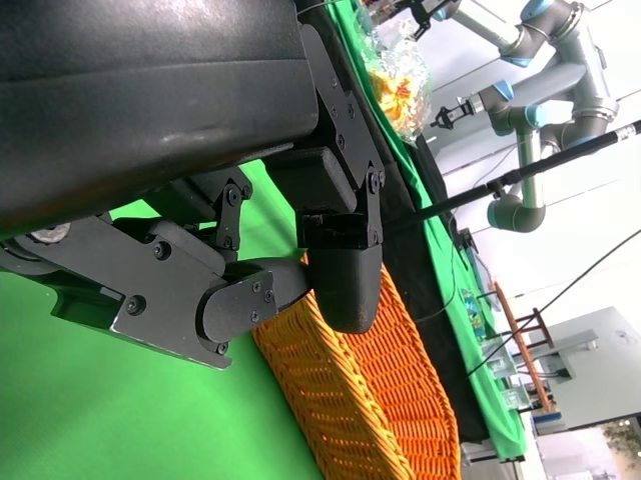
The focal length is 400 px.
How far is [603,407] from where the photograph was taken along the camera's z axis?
1210 millimetres

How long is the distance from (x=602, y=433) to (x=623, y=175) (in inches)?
110.98

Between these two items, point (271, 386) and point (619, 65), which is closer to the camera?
point (271, 386)

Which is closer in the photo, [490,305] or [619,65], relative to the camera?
[490,305]

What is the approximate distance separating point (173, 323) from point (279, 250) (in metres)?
0.33

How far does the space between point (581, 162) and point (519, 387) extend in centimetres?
133.0

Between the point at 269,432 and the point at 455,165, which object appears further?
the point at 455,165

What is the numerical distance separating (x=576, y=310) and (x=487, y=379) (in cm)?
150.7

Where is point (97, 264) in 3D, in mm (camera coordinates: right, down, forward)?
(-43, 4, 73)

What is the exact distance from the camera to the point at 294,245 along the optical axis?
456mm

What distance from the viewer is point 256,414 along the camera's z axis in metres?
0.30

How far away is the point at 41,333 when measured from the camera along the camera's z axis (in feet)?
0.61

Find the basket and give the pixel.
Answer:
(371,390)

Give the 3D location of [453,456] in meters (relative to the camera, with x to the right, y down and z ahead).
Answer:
(0.137, 0.235, 0.425)

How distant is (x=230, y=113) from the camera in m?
0.07

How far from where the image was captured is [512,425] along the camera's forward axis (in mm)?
971

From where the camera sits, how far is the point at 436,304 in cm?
94.8

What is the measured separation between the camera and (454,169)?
6.404ft
